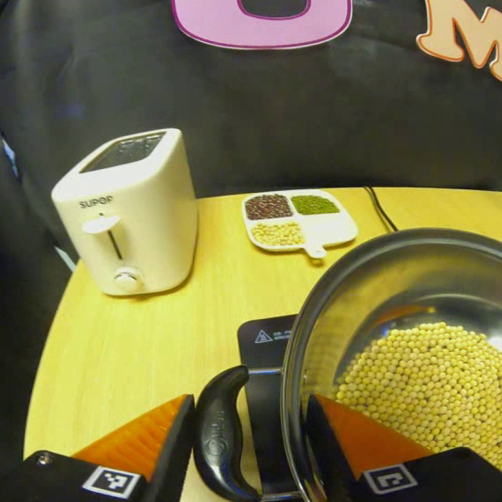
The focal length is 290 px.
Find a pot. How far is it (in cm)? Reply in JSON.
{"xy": [423, 275], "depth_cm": 19.6}
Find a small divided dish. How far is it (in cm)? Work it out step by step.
Position in the image: (297, 218)
Endpoints: (244, 224), (354, 224)
Span in pixels = 354 − 244 = 110 px
Physical span ≈ 16.4 cm
Depth = focal length × physical span ÷ span in pixels = 290 × 16.4 ÷ 110 = 43.2 cm
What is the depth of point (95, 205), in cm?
24.1
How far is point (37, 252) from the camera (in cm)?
47.0
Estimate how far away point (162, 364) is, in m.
0.272
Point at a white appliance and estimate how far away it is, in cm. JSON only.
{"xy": [122, 197], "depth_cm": 24.2}
